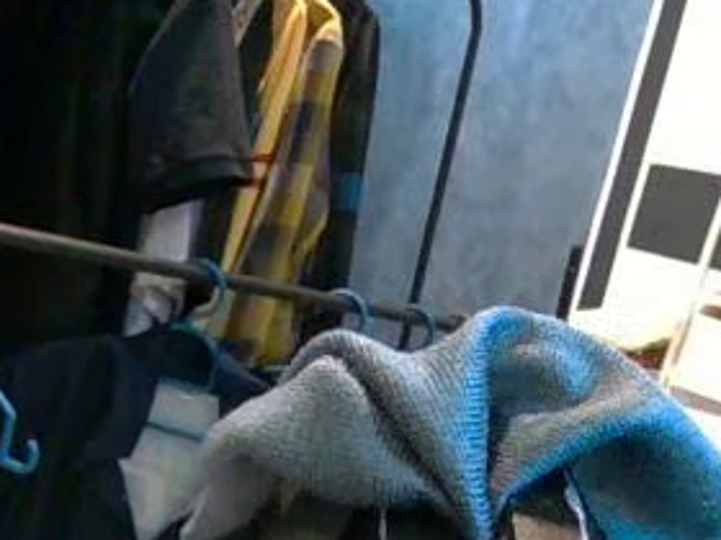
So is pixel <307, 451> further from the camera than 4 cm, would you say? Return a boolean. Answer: true
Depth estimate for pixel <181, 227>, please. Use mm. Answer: 1108
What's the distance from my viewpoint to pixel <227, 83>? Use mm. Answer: 1101
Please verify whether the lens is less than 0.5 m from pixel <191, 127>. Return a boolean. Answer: false
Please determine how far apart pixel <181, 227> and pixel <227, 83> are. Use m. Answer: 0.159
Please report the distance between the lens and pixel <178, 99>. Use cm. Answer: 107.8
